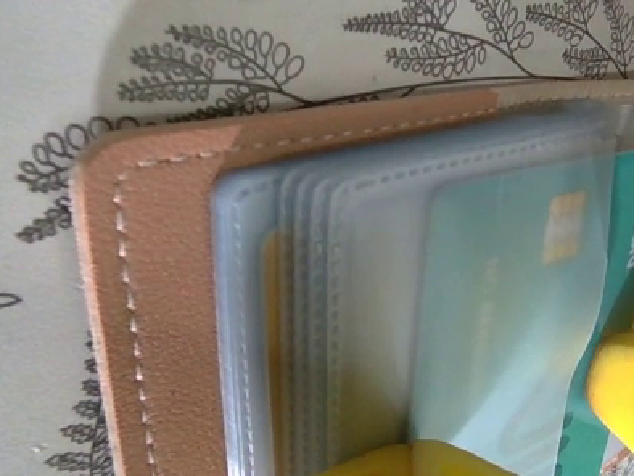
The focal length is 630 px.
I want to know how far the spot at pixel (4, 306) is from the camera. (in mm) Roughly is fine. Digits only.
65
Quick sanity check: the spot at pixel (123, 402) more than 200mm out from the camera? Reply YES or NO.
NO
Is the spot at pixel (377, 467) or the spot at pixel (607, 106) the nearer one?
spot at pixel (377, 467)
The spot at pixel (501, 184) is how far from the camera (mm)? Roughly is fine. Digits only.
83
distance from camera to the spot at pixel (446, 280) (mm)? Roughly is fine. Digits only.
83
